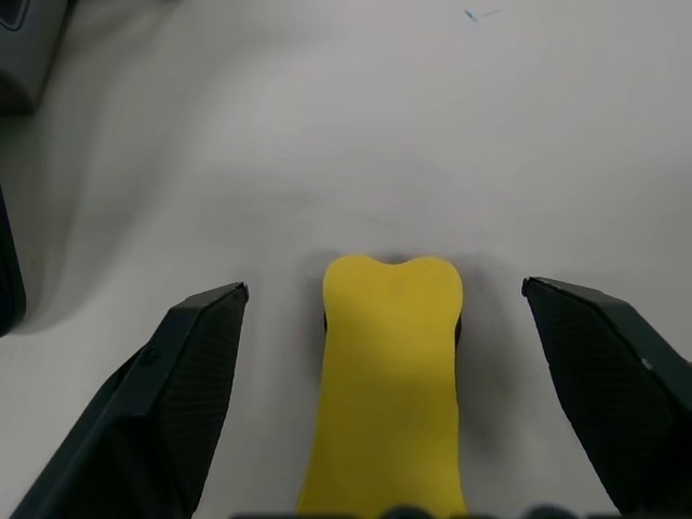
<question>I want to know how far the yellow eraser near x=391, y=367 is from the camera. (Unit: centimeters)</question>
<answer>10.2 cm</answer>
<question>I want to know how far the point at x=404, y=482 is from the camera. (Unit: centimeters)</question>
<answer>9.1 cm</answer>
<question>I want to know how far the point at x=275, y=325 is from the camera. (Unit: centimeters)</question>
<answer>13.1 cm</answer>
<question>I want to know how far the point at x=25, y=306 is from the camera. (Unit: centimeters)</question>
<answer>13.4 cm</answer>
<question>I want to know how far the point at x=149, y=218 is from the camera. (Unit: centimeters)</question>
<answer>14.9 cm</answer>
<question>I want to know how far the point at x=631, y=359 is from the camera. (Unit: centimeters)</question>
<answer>6.6 cm</answer>
